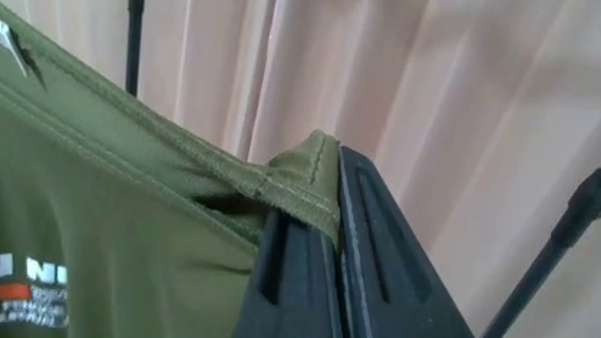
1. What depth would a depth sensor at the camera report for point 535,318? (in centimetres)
93.9 cm
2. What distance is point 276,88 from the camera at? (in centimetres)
93.6 cm
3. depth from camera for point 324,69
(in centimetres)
88.7 cm
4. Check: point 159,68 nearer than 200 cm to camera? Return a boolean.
true
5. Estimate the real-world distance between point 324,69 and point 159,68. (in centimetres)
44.3 cm
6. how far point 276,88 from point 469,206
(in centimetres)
44.2 cm
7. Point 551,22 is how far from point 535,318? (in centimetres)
59.3 cm
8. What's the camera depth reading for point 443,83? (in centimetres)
79.8 cm
